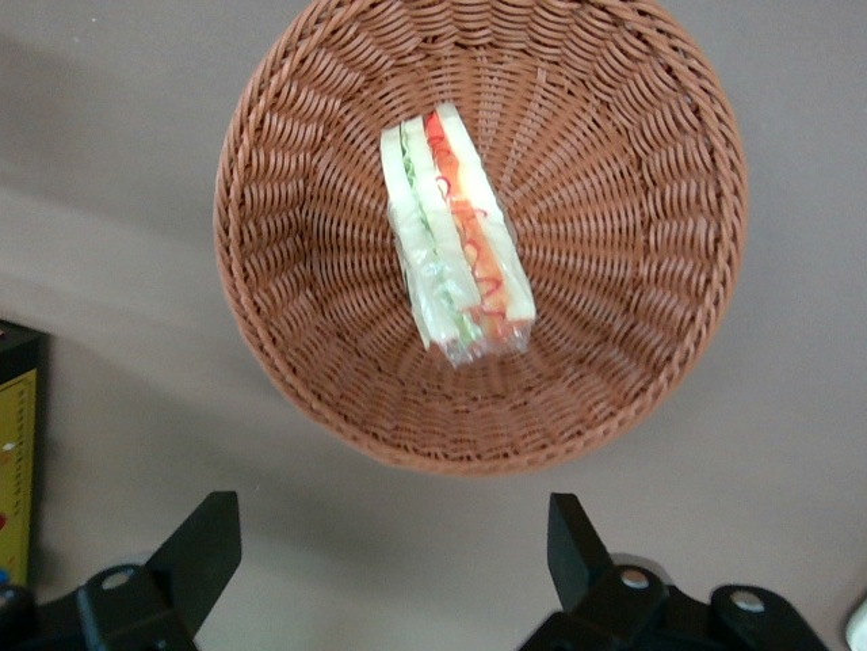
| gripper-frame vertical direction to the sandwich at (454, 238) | Up. |
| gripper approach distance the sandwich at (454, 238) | 10 cm. |
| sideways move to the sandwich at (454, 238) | Right by 2 cm. |
